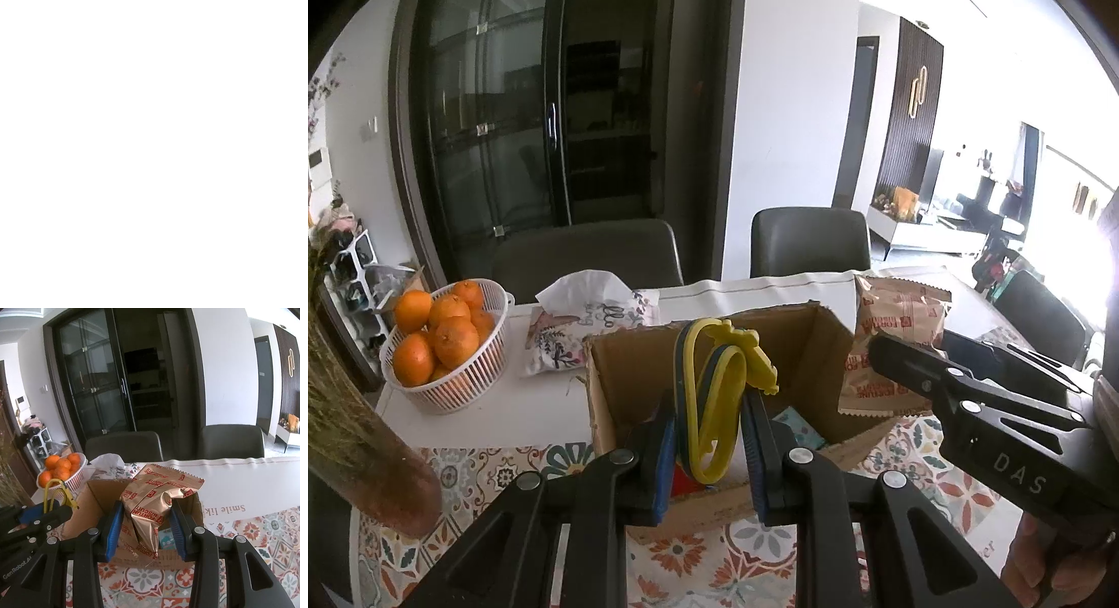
[INFO] camera range to pixel <88, 436>: 166 centimeters
[INFO] camera range to pixel <137, 438>: 60 centimeters
[INFO] camera range to the bench near <247, 483>: 41 centimeters
